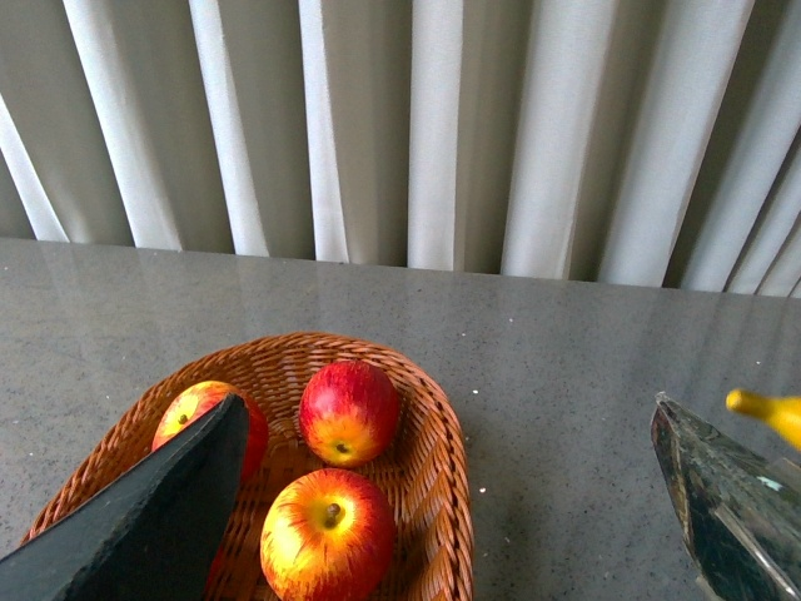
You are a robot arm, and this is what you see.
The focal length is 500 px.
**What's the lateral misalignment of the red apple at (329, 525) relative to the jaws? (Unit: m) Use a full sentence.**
To line the gripper up with the red apple at (329, 525), it needs to move 0.045 metres to the left.

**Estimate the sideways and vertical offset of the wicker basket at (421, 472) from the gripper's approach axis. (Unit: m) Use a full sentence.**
To line the gripper up with the wicker basket at (421, 472) in its own frame, it should move 0.006 metres to the right and 0.196 metres down.

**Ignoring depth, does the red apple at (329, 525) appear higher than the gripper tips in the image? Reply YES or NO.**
NO.

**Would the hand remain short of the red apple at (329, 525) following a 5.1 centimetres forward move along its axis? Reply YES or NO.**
YES

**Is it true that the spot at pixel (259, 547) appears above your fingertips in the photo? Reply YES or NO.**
NO.

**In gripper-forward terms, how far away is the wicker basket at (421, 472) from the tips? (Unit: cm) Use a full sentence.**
The axial distance from the jaws to the wicker basket at (421, 472) is 15.9 centimetres.

